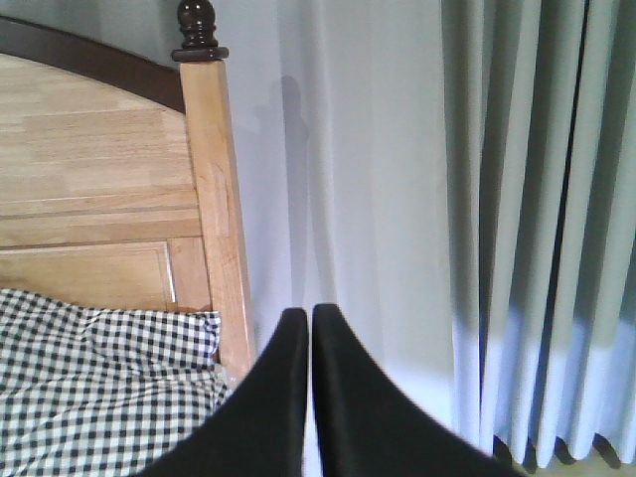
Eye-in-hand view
I need to know: is the spot at x=527, y=127 over 0.4 m from the camera? Answer yes or no. Answer: Yes.
Does the wooden headboard @ x=90, y=199 lie farther from the camera than the spot at x=46, y=415? Answer yes or no. Answer: Yes.
Need the closer of the spot at x=608, y=144 and the spot at x=413, y=20 to the camera. Answer in a sentence. Answer: That's the spot at x=413, y=20.
Where along the depth axis is the spot at x=271, y=455, counting from the camera (metres)? Tell me briefly. Answer: Roughly 0.062 m from the viewpoint.
How distant is the wooden headboard @ x=90, y=199 from the spot at x=608, y=144 (metres)? Tell me briefly. Answer: Just about 1.027 m.
Is it more than 0.4 m from the camera to the spot at x=330, y=105? Answer yes or no. Answer: Yes.
Find the distance between the spot at x=111, y=371 and the camera. In metres, please. Answer in a sentence. Answer: The spot at x=111, y=371 sits about 0.814 m away.
